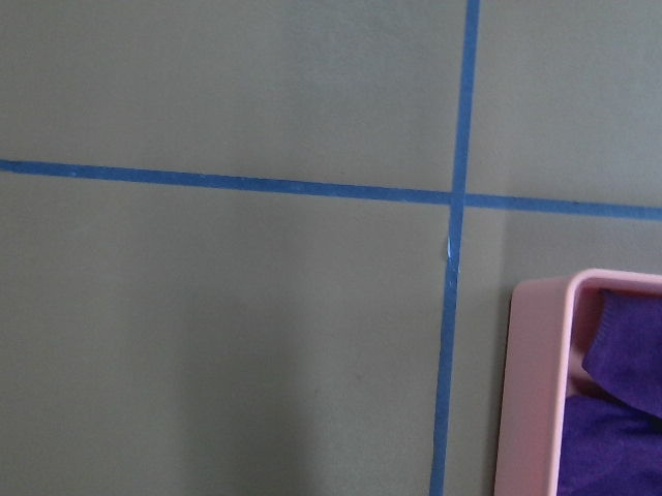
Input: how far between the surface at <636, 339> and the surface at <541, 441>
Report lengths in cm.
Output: Approximately 12.4 centimeters.
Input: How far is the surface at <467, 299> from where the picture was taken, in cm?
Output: Roughly 35.7 centimeters from the viewpoint.
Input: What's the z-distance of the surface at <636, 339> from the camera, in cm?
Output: Roughly 33.7 centimeters from the viewpoint.
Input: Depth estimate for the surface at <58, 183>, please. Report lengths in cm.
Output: About 35.8 centimeters.
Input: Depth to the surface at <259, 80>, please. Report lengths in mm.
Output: Maybe 361 millimeters.
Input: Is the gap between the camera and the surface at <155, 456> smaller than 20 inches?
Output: yep
